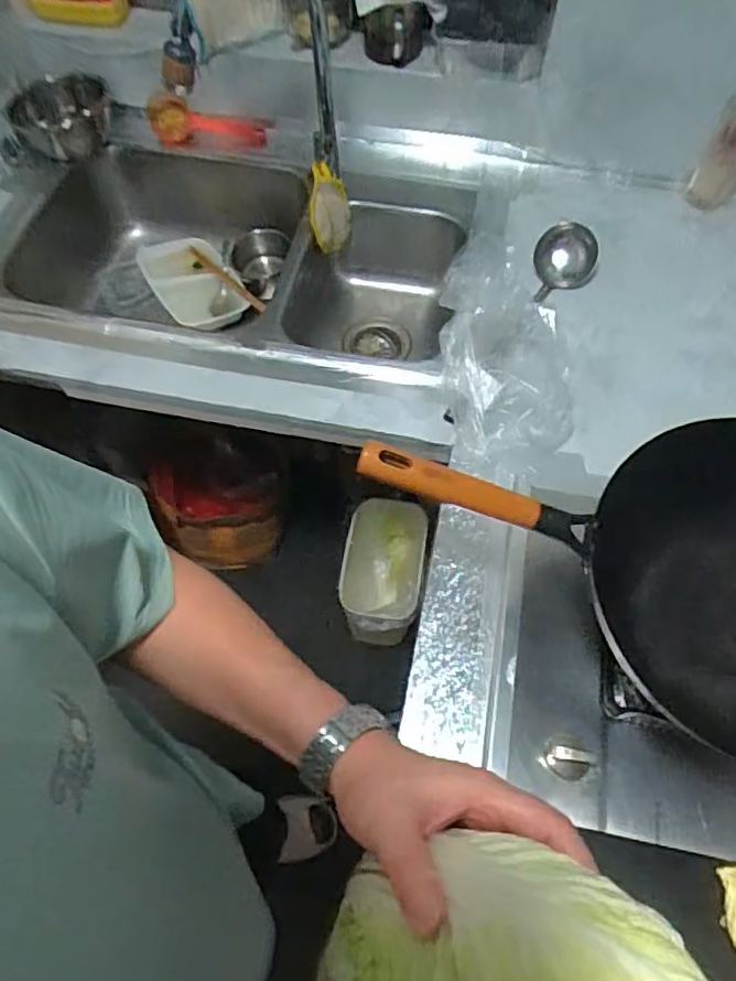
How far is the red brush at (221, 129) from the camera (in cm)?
109.9
